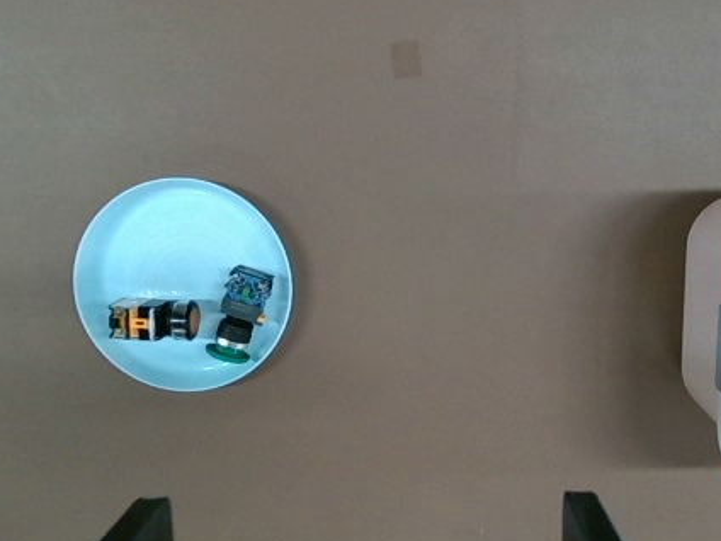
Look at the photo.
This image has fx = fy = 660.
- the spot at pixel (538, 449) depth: 60 centimetres
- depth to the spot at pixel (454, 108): 55 centimetres
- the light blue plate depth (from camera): 58 centimetres
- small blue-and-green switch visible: Y
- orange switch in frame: Y
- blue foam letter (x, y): Not in the image
